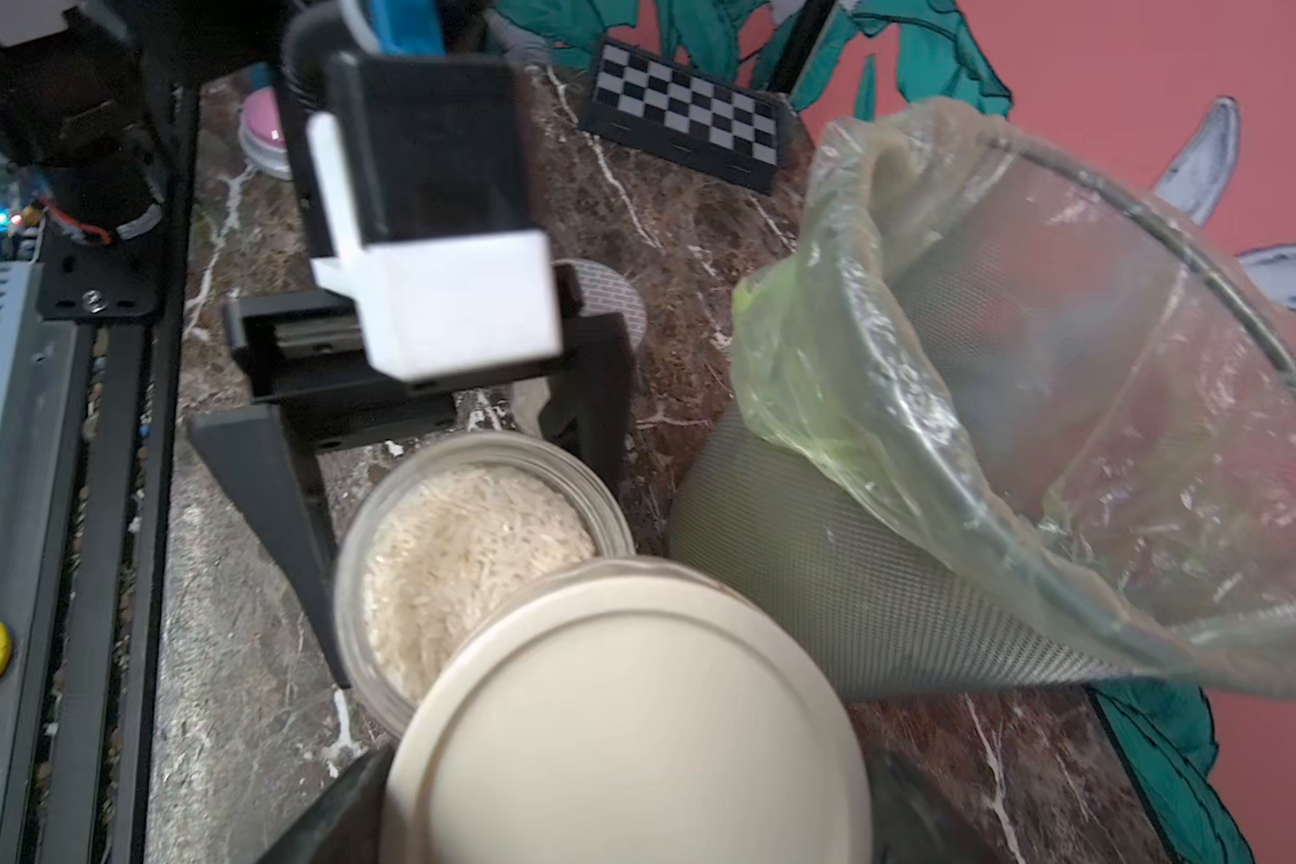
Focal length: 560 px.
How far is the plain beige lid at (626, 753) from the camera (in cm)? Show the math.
True span ≈ 7.3 cm
Opposite edges: (397, 753), (859, 753)
Apparent span = 859 − 397 = 462 px
Distance from the camera = focal length × true span ÷ apparent span = 560 × 7.3 ÷ 462 = 8.8 cm
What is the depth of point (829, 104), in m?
0.760
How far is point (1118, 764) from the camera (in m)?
0.486
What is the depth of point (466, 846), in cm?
8.7
